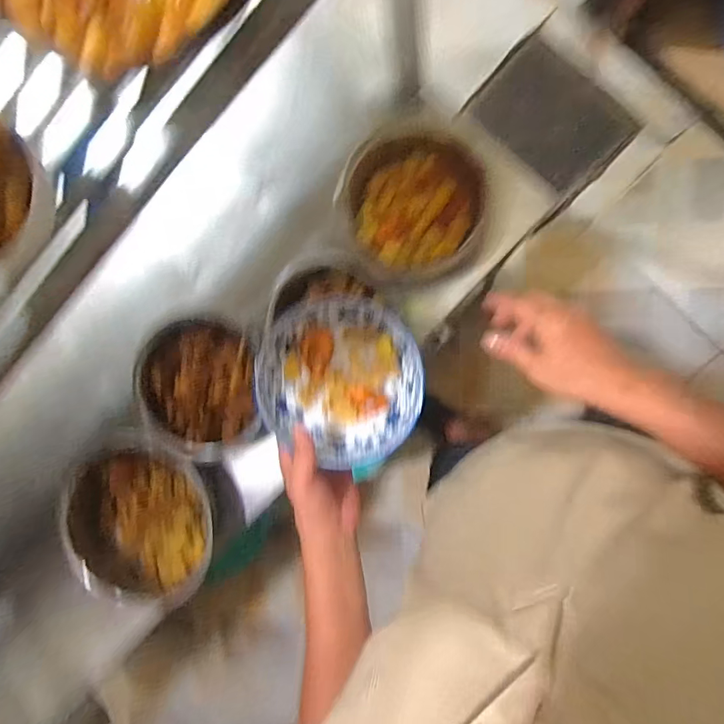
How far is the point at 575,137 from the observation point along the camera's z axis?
1.290 meters

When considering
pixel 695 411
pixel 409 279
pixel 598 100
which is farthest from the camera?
pixel 598 100

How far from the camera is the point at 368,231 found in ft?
2.059

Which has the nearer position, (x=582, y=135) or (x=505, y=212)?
(x=505, y=212)

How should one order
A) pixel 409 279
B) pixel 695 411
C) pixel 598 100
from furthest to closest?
pixel 598 100 > pixel 409 279 > pixel 695 411

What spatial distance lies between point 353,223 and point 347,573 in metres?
0.430

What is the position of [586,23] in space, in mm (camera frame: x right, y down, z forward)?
(608, -919, 1265)

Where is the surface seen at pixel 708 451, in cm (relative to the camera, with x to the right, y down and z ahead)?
(26.9, 7.0, 36.2)

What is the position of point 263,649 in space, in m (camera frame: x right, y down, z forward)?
(-0.304, 0.882, 1.435)

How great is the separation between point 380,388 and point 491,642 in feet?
0.967

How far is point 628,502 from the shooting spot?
304mm

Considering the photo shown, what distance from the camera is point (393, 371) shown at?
50.5 cm

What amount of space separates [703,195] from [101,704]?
2.249 m

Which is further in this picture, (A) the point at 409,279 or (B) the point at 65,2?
(A) the point at 409,279

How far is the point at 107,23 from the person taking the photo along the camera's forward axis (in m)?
0.367

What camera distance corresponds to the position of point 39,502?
980 mm

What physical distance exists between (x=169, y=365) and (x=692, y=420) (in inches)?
25.05

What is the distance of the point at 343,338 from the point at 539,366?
0.659ft

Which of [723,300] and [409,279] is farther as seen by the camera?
[723,300]

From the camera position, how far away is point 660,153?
129.3 cm

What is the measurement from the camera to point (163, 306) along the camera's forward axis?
0.990m

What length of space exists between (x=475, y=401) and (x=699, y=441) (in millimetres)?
1032

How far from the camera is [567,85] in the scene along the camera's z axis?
4.030 feet
